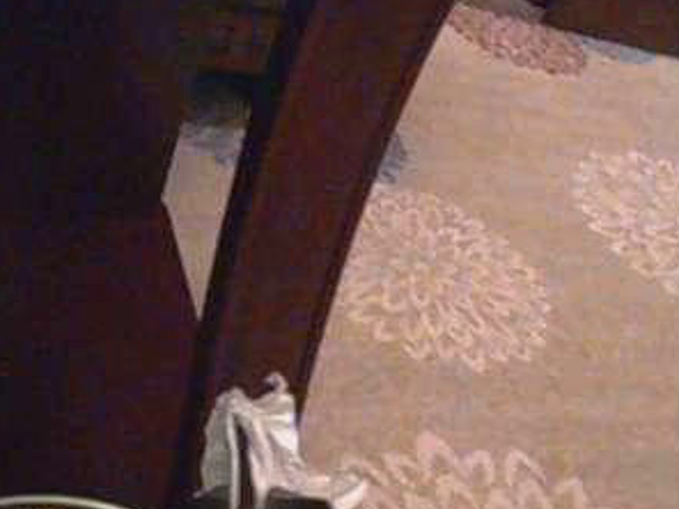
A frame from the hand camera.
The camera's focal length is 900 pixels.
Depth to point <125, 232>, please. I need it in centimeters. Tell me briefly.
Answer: From the lens, point <125, 232> is about 86.1 centimeters away.
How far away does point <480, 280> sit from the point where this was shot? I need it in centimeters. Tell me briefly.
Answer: The range from the camera to point <480, 280> is 112.1 centimeters.
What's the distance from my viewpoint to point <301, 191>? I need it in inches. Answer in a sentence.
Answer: Seen from the camera, point <301, 191> lies at a depth of 18.7 inches.
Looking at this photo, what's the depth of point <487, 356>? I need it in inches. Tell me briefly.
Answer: Point <487, 356> is at a depth of 39.9 inches.
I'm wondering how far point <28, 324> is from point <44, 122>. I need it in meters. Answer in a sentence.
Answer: The direct distance between point <44, 122> and point <28, 324> works out to 0.176 meters.
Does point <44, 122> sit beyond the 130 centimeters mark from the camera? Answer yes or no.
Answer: no
